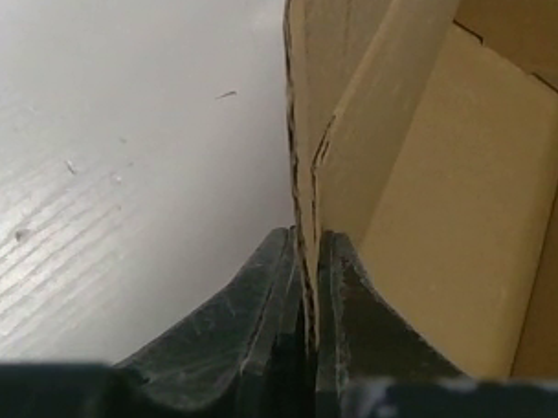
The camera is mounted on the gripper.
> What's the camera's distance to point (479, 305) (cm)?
28.0
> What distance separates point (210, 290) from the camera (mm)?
267
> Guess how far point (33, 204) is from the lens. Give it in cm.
25.4
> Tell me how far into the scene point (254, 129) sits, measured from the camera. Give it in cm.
28.2
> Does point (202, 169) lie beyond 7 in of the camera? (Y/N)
Y
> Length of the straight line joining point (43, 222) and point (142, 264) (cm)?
3.7
